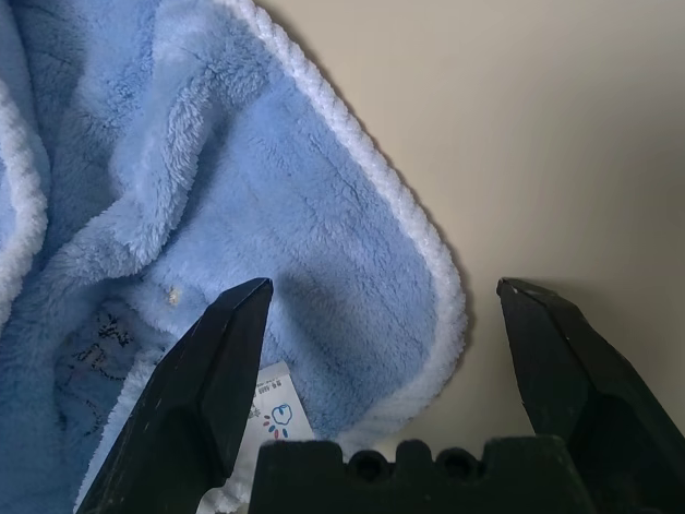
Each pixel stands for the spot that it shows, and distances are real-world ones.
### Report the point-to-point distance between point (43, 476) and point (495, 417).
0.143m.

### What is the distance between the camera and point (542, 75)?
0.125m.

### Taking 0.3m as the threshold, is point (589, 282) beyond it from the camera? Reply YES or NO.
NO.

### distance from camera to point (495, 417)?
0.130m.

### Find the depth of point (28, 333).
0.129m.

